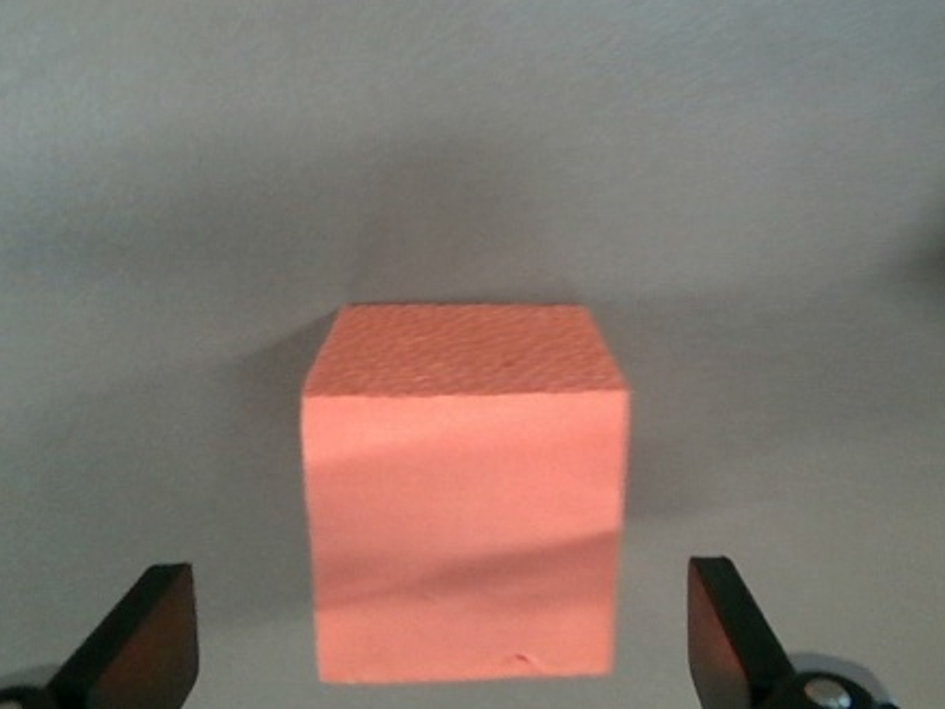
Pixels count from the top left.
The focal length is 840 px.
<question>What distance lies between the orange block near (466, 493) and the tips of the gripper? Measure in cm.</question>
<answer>About 1.9 cm.</answer>
